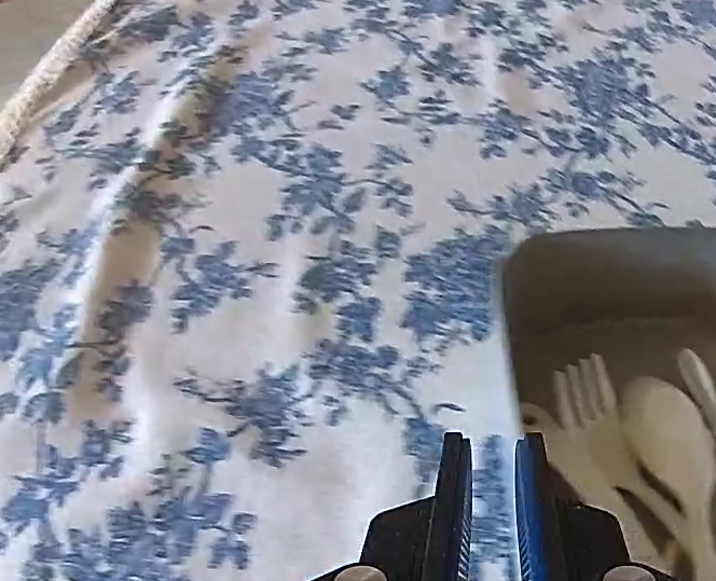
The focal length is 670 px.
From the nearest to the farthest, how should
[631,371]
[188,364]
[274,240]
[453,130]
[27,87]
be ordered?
[631,371], [188,364], [274,240], [453,130], [27,87]

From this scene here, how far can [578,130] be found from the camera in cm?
35.7

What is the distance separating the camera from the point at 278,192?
0.347 m

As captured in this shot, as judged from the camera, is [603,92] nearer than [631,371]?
No

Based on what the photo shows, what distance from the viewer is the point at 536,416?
23.5 centimetres

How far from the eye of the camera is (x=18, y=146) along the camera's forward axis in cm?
41.2

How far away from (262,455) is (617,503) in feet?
0.429

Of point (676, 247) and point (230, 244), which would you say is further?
point (230, 244)

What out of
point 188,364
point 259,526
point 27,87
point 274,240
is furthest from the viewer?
point 27,87

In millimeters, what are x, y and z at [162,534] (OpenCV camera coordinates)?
(-75, 88, 226)

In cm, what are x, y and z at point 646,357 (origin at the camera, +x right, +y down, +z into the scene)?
(11.6, 2.8, 25.1)

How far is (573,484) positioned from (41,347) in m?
0.241

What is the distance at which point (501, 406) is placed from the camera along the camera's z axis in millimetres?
247

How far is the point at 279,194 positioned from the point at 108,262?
0.097m

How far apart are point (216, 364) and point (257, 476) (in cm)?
5.7

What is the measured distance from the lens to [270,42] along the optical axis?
469 millimetres

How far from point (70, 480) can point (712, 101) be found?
0.427 meters

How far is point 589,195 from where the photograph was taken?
0.326 metres

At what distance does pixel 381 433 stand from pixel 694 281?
14.0 cm

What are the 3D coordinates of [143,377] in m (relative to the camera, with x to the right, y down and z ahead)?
(-0.093, 0.037, 0.274)

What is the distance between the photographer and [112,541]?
22.4cm

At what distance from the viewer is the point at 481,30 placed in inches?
18.10

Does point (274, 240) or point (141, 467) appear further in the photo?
point (274, 240)
